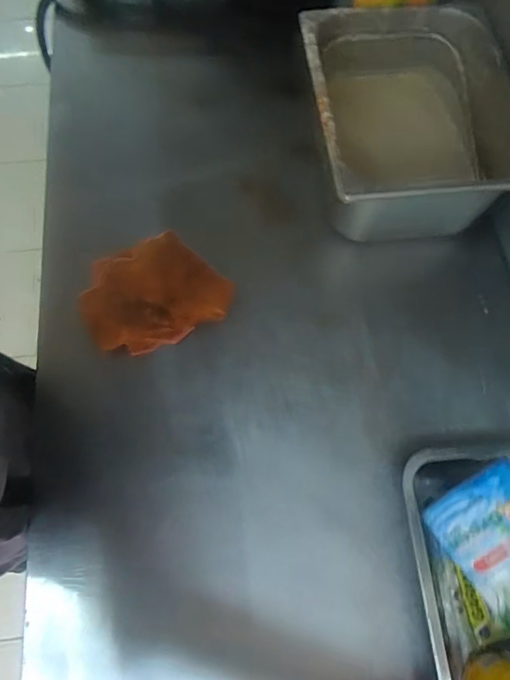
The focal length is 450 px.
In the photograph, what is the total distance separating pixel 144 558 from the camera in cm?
51.0

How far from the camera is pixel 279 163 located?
67.2 centimetres

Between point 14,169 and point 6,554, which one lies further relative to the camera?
point 14,169

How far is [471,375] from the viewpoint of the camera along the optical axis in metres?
0.644

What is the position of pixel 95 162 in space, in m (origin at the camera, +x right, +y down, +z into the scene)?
(-0.257, -0.287, 0.719)

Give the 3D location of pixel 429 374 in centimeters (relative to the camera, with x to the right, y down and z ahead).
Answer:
(22.8, 4.5, 58.1)

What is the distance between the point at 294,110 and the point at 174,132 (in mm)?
192

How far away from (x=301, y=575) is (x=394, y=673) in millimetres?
137

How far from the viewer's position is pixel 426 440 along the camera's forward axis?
1.815ft

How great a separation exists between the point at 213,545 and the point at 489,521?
0.302 meters

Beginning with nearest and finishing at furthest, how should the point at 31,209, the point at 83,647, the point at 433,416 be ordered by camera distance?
the point at 83,647 < the point at 433,416 < the point at 31,209

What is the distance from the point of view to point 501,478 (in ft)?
1.558

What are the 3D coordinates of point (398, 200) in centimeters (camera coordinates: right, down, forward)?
(16.7, -16.2, 51.9)

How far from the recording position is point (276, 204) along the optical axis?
0.692 m

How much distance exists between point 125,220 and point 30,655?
582 mm

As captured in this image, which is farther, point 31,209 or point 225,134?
point 31,209

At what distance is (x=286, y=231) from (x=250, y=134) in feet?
0.519

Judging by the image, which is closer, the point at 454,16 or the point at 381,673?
the point at 381,673

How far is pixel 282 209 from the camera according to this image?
27.29 inches

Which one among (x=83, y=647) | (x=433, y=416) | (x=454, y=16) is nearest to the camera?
(x=83, y=647)

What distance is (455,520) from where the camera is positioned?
0.485 meters

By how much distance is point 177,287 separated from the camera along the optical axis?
592 mm

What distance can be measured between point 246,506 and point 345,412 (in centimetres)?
16.8
